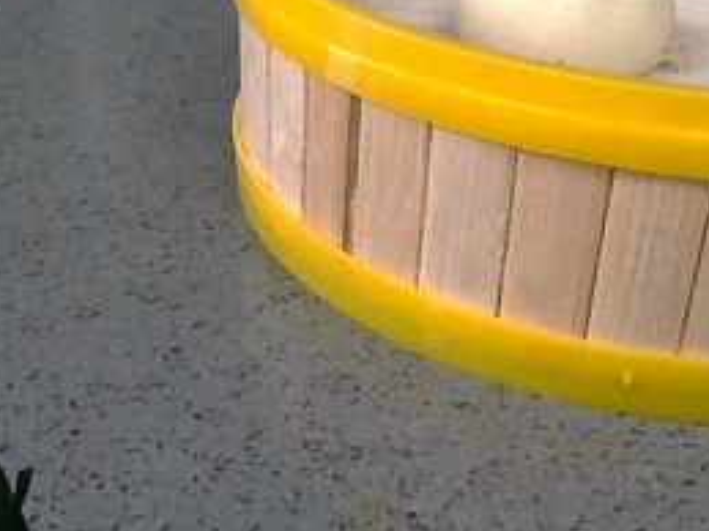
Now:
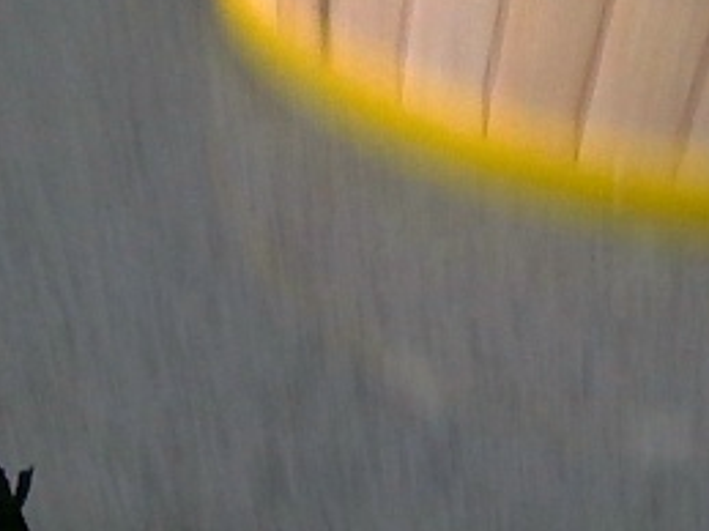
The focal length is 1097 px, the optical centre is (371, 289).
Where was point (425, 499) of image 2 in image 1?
out of view
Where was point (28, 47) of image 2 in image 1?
[80, 265]
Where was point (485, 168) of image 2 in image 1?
[503, 356]
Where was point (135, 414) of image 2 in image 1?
out of view
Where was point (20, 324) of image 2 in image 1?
[74, 528]
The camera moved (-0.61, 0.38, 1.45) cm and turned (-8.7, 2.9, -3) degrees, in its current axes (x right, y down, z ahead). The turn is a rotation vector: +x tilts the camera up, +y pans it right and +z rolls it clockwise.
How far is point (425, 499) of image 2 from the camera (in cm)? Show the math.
Match in image 1: out of view, so can't triangulate
Depth by eye ≈ 15.3 cm
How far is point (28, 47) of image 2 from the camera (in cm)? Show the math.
Match in image 1: (80, 265)
Lens distortion: small
Without the rotation = (80, 265) rotated by (8.7, -2.9, 3) degrees = (21, 78)
Parallax in y = 78 − 47 = 31 px
Pixels from centre = 78 − 289 = -211 px
Depth = (focal length × move down − pixels from centre × move ahead) ÷ parallax = (1097 × 0.38 − (-211) × 1.45) ÷ 31 = (416.86 − (-305.95)) ÷ 31 = 722.81 ÷ 31 = 23.3 cm
